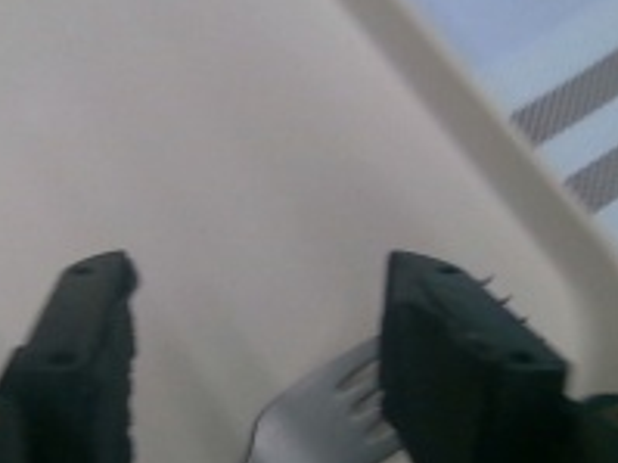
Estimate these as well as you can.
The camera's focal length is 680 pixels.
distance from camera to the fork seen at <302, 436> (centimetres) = 15.1
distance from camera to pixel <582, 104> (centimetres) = 20.4
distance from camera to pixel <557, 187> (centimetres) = 17.4
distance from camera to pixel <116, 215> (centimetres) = 16.1
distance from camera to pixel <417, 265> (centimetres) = 9.9
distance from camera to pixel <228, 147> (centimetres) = 17.3
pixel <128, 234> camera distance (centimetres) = 16.0
